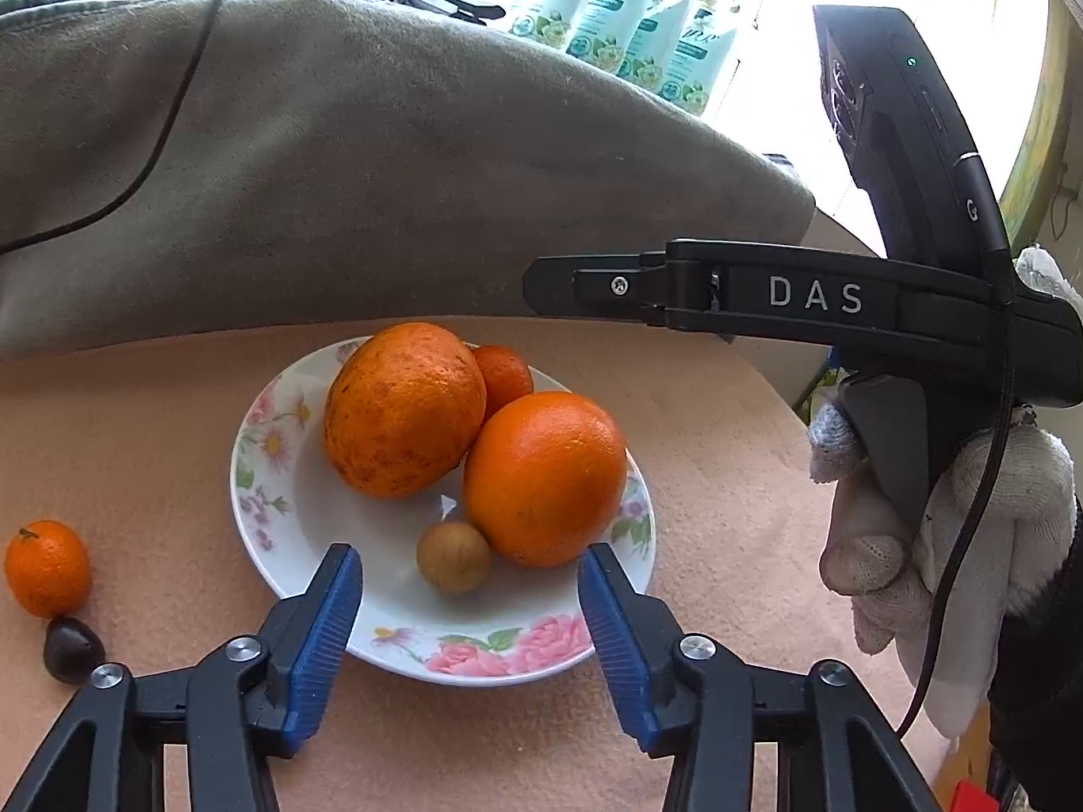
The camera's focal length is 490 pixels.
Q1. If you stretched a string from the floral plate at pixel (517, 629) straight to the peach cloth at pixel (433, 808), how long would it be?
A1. 3 in.

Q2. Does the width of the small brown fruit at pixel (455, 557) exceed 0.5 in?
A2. Yes.

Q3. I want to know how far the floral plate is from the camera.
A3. 6 in.

